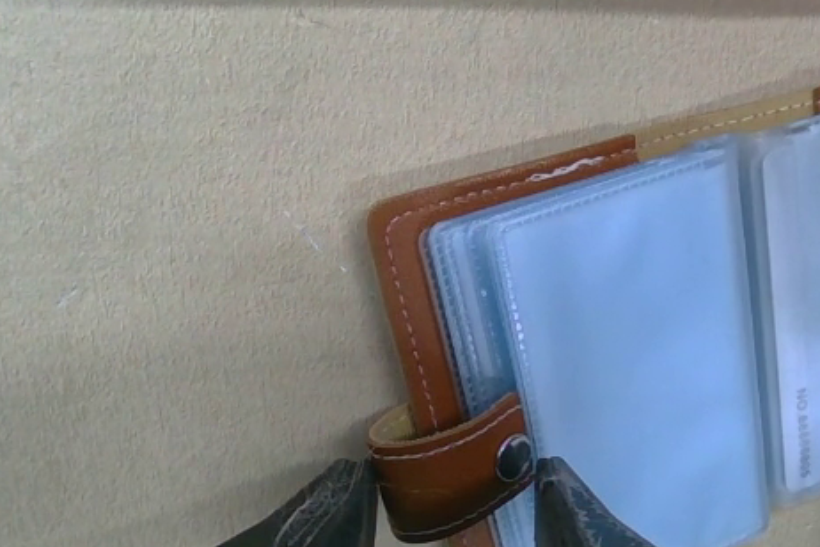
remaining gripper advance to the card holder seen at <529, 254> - 31 mm
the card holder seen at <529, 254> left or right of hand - Right
